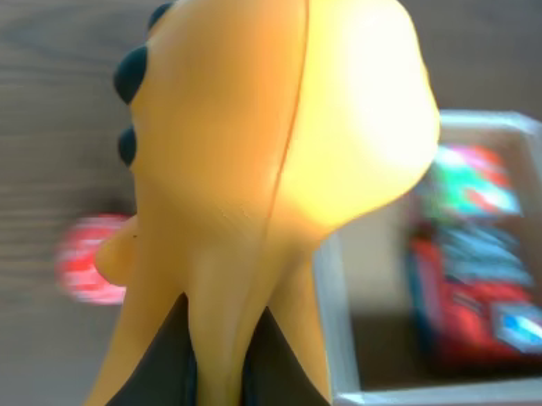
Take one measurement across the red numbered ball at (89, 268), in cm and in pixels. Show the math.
Actual span ≈ 6.0 cm
Edges: (88, 302), (93, 216)
Apparent span = sqrt((93 - 88)^2 + (302 - 216)^2) = 86 px
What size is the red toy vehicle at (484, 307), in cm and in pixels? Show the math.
Actual span ≈ 10.0 cm
Edges: (468, 225), (496, 364)
Apparent span = sqrt((496 - 468)^2 + (364 - 225)^2) = 142 px
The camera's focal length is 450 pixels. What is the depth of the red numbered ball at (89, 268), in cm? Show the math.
Distance from the camera = focal length * actual span / apparent span = 450 * 6.0 / 86 = 31.4 cm
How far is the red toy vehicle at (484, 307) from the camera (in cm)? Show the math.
Distance from the camera = focal length * actual span / apparent span = 450 * 10.0 / 142 = 31.7 cm
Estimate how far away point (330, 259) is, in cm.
38.3
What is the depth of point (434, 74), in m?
0.487
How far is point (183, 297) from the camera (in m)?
0.087
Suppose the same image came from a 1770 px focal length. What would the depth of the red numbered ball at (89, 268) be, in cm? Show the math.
Distance from the camera = focal length * actual span / apparent span = 1770 * 6.0 / 86 = 123.5 cm
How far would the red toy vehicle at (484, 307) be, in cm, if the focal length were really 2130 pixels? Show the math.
Distance from the camera = focal length * actual span / apparent span = 2130 * 10.0 / 142 = 150.0 cm
